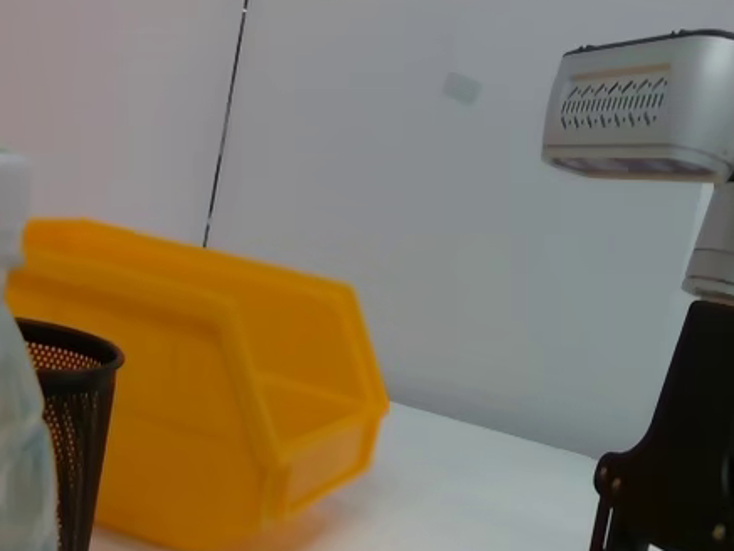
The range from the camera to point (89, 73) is 27.2 inches.
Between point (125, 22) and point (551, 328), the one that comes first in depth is point (125, 22).
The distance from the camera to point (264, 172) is 34.5 inches.
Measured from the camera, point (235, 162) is 34.7 inches away.
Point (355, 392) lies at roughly 21.4 inches from the camera.
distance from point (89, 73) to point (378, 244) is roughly 10.9 inches
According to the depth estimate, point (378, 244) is 33.8 inches from the camera.
